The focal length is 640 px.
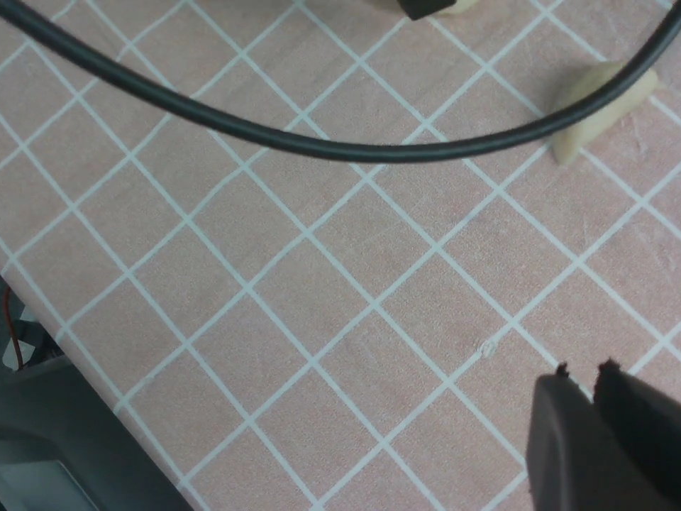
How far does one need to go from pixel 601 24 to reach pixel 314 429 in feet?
0.772

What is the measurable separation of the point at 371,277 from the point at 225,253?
0.074 m

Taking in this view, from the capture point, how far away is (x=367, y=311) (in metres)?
0.300

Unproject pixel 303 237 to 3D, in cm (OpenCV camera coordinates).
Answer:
(-1.8, -0.9, 31.3)

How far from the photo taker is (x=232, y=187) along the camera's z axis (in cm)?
32.3

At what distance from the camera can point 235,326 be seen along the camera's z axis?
0.308m

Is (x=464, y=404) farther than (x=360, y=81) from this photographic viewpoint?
No

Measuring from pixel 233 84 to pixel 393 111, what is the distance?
8.6 cm

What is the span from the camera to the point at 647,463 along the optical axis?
86 millimetres

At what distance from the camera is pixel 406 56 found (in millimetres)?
326

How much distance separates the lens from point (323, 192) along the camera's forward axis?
0.317 meters

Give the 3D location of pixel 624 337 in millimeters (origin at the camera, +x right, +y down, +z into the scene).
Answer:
(123, 36, 282)

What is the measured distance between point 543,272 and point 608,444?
0.697ft

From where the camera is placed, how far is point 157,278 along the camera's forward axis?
31.9 centimetres

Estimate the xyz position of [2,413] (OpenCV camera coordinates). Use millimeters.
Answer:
(-282, 132, 531)

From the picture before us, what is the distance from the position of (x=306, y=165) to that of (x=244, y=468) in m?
0.148

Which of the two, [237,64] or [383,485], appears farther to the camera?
[237,64]

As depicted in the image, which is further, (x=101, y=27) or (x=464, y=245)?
(x=101, y=27)

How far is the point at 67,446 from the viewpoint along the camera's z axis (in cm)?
54.2

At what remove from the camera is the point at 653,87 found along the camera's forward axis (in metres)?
0.299

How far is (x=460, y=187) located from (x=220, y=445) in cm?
16.5
